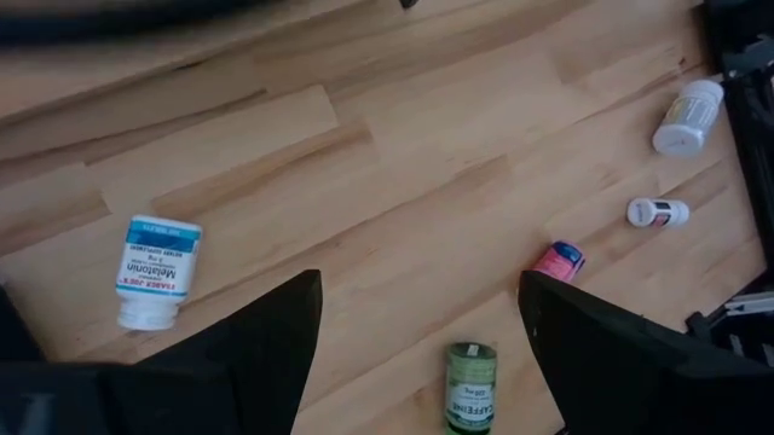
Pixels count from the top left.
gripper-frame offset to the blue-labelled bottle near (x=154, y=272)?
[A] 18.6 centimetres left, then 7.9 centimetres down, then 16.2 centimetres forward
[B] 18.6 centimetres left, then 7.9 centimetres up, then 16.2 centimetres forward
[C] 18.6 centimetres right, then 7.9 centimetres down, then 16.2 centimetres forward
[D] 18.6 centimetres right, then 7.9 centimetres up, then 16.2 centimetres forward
A
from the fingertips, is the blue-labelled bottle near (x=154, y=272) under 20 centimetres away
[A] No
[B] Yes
A
